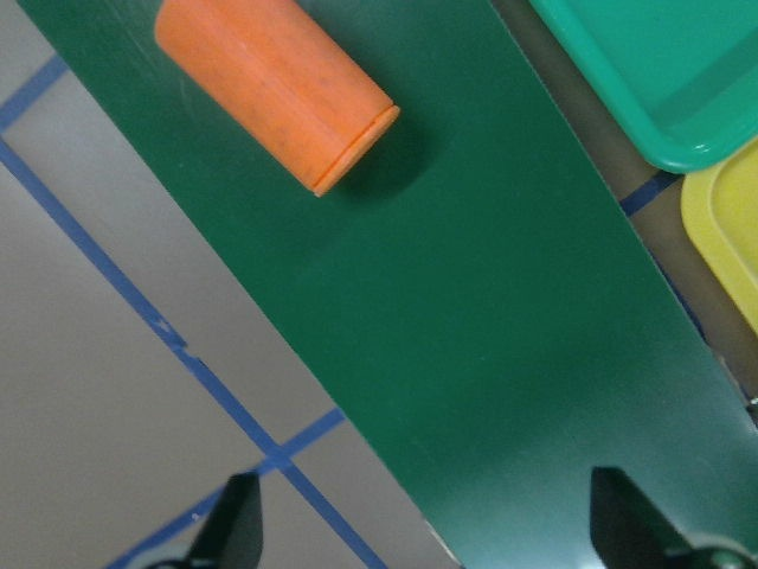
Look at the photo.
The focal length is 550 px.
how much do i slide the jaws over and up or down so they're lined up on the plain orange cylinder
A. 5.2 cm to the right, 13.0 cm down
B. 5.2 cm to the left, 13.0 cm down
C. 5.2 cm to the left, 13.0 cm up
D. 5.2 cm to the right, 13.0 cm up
C
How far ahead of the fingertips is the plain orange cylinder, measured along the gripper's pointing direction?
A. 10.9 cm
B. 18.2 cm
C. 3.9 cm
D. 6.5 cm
C
